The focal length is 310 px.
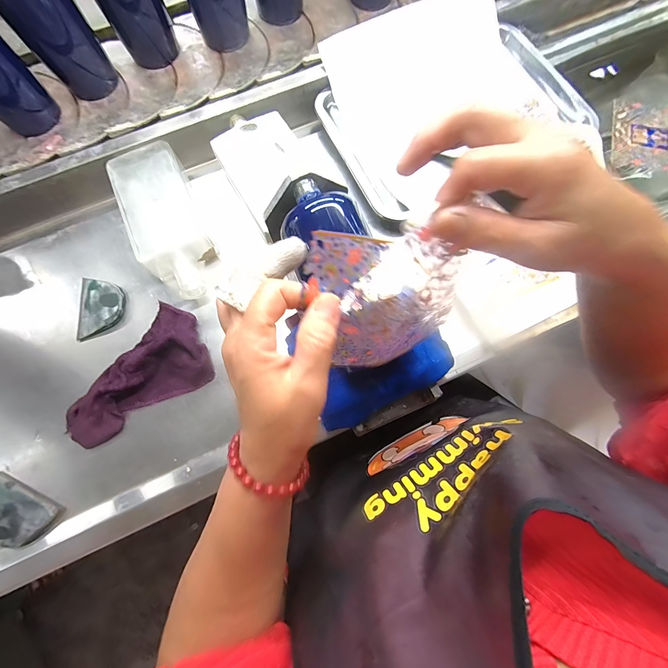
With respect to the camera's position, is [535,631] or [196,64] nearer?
[535,631]

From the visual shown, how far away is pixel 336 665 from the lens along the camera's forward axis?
0.171m

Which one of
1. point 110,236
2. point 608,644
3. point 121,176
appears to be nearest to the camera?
point 608,644

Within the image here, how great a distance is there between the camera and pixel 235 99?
0.465 m

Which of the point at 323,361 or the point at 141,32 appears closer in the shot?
the point at 323,361

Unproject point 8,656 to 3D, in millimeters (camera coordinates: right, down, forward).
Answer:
(-928, 919, 883)

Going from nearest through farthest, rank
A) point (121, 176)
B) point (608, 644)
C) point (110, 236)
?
point (608, 644)
point (121, 176)
point (110, 236)

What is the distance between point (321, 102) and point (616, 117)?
49.4 cm

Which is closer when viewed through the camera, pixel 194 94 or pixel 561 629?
pixel 561 629

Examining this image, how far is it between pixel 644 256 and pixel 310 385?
0.194 meters

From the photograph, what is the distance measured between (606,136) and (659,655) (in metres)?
0.670

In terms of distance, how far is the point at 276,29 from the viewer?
19.65 inches

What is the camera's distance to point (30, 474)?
361 mm

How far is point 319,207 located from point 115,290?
1.002ft

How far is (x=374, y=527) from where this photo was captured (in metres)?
0.231

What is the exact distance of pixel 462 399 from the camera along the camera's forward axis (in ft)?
1.258

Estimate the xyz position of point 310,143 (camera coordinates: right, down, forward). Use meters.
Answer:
(-0.033, -0.265, 0.431)

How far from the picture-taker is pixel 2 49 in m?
0.387

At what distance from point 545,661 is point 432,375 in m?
0.219

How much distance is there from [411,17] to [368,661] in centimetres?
73.9

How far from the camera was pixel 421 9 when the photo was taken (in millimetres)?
479

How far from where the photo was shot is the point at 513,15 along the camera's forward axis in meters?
0.513

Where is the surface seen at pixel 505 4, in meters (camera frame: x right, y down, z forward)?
(0.280, -0.537, 0.505)
